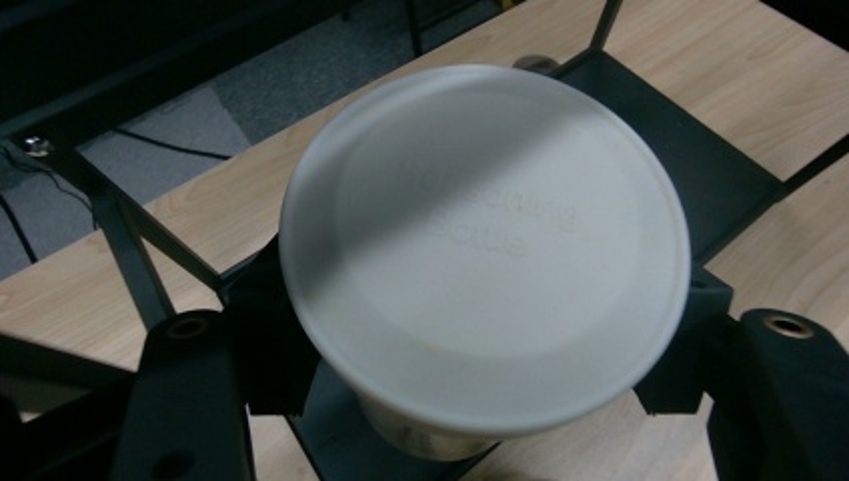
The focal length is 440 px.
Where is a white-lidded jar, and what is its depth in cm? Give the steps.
Pixel: (485, 241)
Endpoints: (311, 335), (657, 162)
Size in the image = sqrt((657 - 311)^2 + (335 - 162)^2) = 387 px
Actual size: about 6.9 cm
Distance = focal length * actual size / size in the image = 440 * 6.9 / 387 = 7.8 cm
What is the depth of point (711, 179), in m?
0.35
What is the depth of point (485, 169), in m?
0.08
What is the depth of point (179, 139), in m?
1.31
